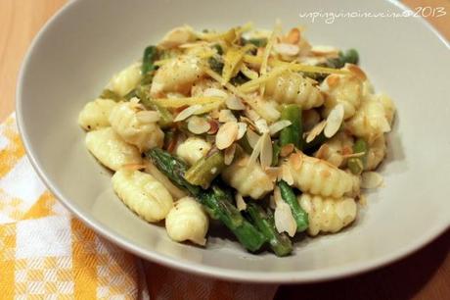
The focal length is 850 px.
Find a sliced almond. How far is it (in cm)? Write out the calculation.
Position in the image: (285, 219)
Opposite edges: (279, 202), (290, 235)
Span in pixels = sqrt((290 - 279)**2 + (235 - 202)**2) = 35 px
Physical span ~ 1.5 cm
Depth = focal length * physical span / span in pixels = 850 * 1.5 / 35 = 36.4 cm
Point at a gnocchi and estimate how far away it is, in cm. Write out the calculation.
Position in the image: (142, 194)
Opposite edges: (114, 174), (167, 213)
Span in pixels = sqrt((167 - 114)**2 + (213 - 174)**2) = 66 px
Physical span ~ 2.8 cm
Depth = focal length * physical span / span in pixels = 850 * 2.8 / 66 = 36.1 cm
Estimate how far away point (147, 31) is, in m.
0.455
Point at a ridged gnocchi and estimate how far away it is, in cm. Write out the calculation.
Position in the image: (320, 177)
Opposite edges: (284, 163), (353, 187)
Span in pixels = sqrt((353 - 284)**2 + (187 - 163)**2) = 73 px
Physical span ~ 3.1 cm
Depth = focal length * physical span / span in pixels = 850 * 3.1 / 73 = 36.1 cm
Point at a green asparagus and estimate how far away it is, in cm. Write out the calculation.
Position in the image: (209, 199)
Opposite edges: (151, 149), (262, 244)
Span in pixels = sqrt((262 - 151)**2 + (244 - 149)**2) = 146 px
Physical span ~ 6.2 cm
Depth = focal length * physical span / span in pixels = 850 * 6.2 / 146 = 36.1 cm
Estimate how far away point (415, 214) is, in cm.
36.2
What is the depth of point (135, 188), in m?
0.361
